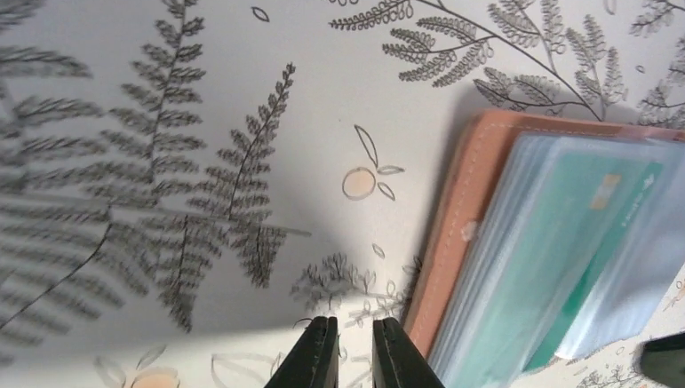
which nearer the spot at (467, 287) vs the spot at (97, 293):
The spot at (97, 293).
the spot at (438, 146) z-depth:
3.7 inches.
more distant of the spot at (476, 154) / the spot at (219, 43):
The spot at (476, 154).
